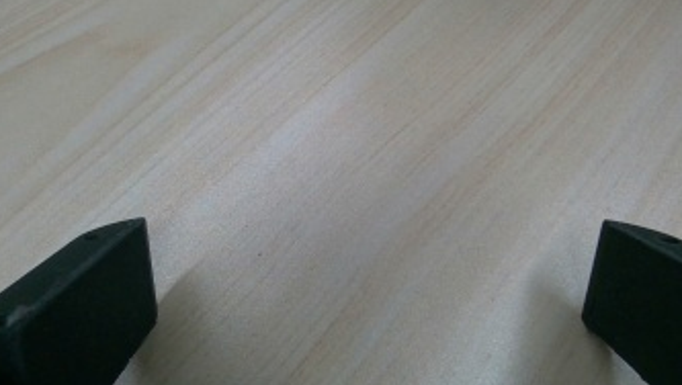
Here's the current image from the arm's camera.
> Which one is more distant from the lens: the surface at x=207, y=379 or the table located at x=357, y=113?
The table located at x=357, y=113.
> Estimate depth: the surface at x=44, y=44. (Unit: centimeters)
13.3cm.
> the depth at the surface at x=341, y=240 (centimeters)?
10.6cm.
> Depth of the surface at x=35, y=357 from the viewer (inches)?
2.2in.
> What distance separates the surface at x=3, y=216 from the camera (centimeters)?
10.6cm.
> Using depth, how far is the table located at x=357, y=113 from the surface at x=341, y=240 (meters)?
0.038m.
